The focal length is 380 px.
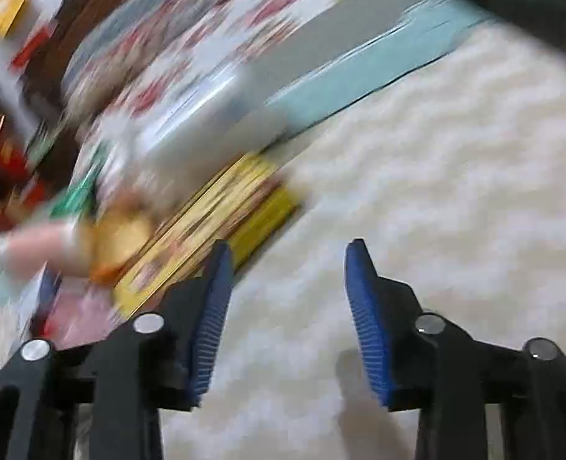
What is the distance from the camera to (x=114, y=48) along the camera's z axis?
146.4 centimetres

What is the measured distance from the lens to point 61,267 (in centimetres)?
26.9

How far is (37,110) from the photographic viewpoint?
1.929 metres

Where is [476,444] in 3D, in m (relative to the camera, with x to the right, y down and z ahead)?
(0.031, 0.037, 0.050)

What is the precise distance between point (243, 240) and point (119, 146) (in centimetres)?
16.7

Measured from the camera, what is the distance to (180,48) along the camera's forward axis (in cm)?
115.8

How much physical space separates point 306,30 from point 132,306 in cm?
37.0

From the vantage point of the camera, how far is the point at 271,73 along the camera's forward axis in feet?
1.277

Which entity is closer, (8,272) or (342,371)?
(342,371)

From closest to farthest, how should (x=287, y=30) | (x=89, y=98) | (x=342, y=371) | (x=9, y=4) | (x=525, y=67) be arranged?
(x=342, y=371), (x=525, y=67), (x=287, y=30), (x=89, y=98), (x=9, y=4)

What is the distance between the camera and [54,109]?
6.479 ft

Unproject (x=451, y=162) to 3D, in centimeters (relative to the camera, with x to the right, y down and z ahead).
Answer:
(8.5, -3.1, 17.8)

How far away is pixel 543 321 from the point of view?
0.112m

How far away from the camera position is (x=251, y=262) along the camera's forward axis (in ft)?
0.710

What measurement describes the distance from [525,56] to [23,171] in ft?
7.412

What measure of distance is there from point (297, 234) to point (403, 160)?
0.232 feet

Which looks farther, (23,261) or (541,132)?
(23,261)

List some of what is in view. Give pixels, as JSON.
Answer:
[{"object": "yellow wrapper", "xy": [213, 234]}]
